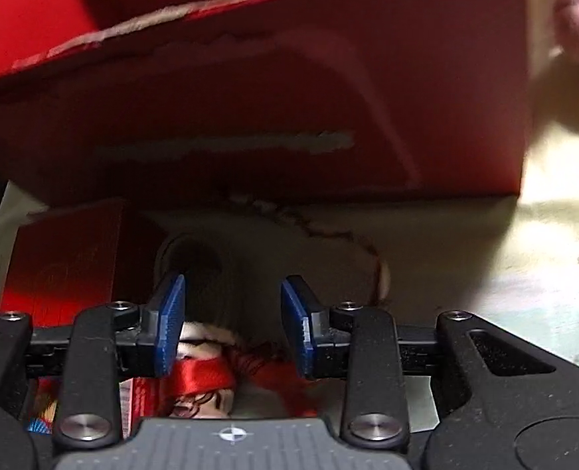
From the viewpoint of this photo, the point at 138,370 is 9.9 centimetres away.
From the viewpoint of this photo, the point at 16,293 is 23.2 centimetres away.
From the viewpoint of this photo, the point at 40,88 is 17.5 centimetres away.
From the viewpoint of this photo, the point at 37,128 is 20.7 centimetres away.
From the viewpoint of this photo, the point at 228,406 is 18.9 centimetres away.
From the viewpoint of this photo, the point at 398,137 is 17.8 centimetres away.
